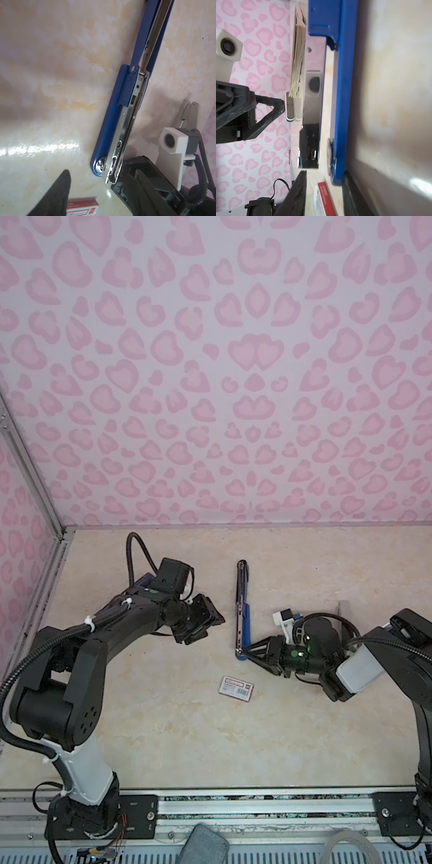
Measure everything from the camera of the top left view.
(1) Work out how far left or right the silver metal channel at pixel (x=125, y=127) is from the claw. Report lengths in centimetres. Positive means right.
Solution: 3.6
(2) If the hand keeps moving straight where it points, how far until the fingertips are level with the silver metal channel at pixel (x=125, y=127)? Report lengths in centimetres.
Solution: 7.9
